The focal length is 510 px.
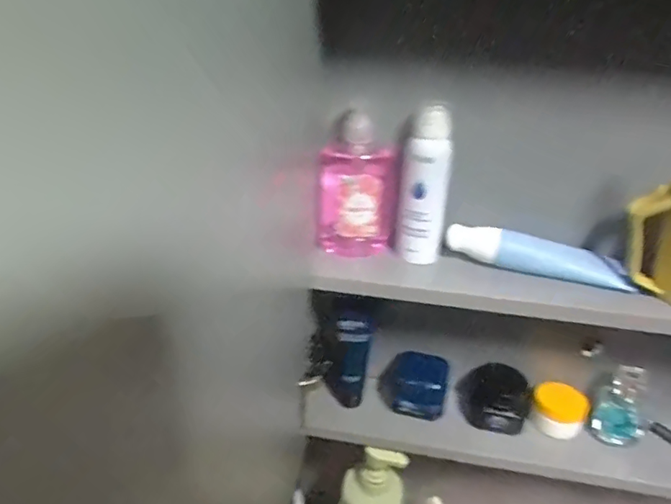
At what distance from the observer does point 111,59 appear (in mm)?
469

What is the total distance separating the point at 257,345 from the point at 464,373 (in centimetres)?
26.5

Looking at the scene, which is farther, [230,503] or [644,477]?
[230,503]

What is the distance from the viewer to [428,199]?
0.493 meters

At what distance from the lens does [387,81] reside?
49.6 centimetres

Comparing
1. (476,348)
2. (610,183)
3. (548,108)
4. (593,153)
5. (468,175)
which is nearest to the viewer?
(548,108)

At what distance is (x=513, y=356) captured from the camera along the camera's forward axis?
600 mm

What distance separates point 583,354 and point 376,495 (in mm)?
292

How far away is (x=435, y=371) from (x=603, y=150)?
0.305 meters

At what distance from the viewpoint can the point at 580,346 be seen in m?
0.581

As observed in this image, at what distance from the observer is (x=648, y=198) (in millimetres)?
457

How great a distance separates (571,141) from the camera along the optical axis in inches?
16.22

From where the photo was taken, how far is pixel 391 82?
495 mm

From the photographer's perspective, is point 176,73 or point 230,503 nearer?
point 176,73

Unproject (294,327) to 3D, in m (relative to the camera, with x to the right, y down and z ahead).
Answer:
(-0.053, 0.099, 0.668)

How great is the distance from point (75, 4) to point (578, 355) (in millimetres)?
627

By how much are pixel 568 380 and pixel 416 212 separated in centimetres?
29.3

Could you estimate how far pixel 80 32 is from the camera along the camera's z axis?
1.494 ft

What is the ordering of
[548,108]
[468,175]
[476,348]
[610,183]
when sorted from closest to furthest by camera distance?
[548,108], [610,183], [468,175], [476,348]

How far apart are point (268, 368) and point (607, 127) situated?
481 millimetres

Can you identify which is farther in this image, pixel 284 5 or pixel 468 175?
pixel 468 175

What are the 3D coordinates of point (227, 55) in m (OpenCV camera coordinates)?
(-0.098, -0.178, 0.461)

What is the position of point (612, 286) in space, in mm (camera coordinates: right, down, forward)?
(263, 33, 483)
